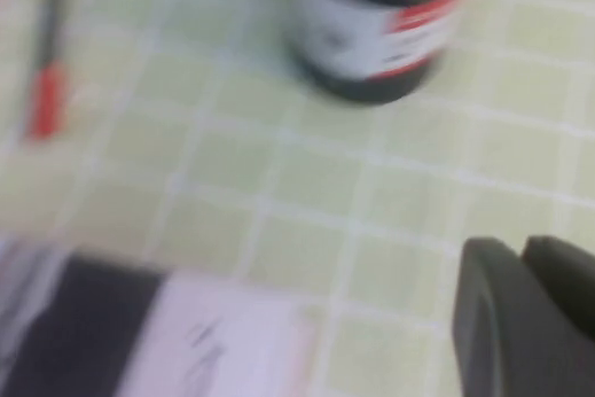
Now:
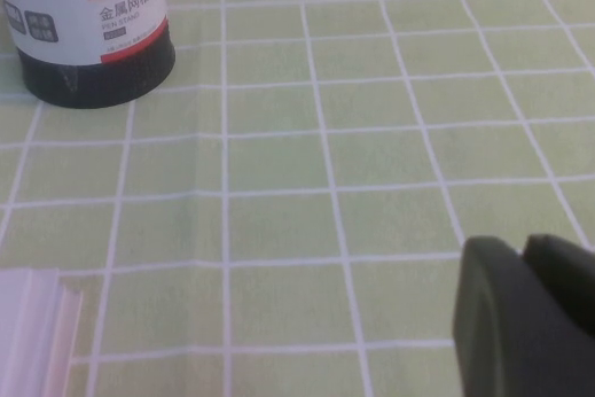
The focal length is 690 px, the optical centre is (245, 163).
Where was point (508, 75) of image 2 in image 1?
out of view
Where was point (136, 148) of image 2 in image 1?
[377, 170]
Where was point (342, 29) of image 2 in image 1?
out of view
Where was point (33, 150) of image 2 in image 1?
[285, 149]
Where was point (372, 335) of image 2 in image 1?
out of view
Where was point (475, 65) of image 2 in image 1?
out of view
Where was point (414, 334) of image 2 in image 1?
out of view
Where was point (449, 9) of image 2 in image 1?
out of view
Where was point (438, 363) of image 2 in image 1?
out of view
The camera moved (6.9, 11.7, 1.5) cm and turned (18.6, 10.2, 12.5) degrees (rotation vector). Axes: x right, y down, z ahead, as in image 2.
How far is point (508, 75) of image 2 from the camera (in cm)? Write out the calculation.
Same point in image 1: out of view, so can't triangulate
Depth ≈ 35.8 cm
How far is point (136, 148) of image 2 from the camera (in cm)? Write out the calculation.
Same point in image 1: (377, 170)
Lens distortion: small
Corrected for the turn = (377, 170) rotated by (-18.6, -10.2, -12.5) degrees = (280, 382)
Parallax in y = 382 - 148 = 234 px
Pixels from centre = 382 - 163 = 219 px
Depth = (focal length × move down - pixels from centre × move ahead) / parallax = (690 × 11.7 - 219 × 1.5) / 234 = (8073 - 328.5) / 234 = 7744.5 / 234 = 33.1 cm
